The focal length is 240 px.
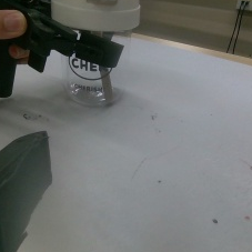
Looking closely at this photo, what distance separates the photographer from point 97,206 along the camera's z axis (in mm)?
162

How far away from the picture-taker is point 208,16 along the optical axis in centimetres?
136.5

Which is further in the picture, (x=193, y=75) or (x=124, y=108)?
(x=193, y=75)

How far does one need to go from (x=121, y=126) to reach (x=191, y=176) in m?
0.086

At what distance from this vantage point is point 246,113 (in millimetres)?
256

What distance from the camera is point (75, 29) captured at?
0.209 m

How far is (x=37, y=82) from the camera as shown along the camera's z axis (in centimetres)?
31.7

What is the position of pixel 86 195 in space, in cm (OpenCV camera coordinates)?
(-2.8, 4.9, 17.0)

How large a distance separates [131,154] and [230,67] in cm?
25.1

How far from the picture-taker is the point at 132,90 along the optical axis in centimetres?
29.9

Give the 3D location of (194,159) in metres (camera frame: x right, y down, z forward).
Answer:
(0.058, 0.028, 0.199)

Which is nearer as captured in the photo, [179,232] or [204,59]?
[179,232]

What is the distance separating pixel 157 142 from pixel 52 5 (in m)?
0.151

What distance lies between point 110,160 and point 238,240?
0.349 ft

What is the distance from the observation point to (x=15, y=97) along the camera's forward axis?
286mm

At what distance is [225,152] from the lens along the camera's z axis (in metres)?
0.206

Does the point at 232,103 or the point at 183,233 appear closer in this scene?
the point at 183,233
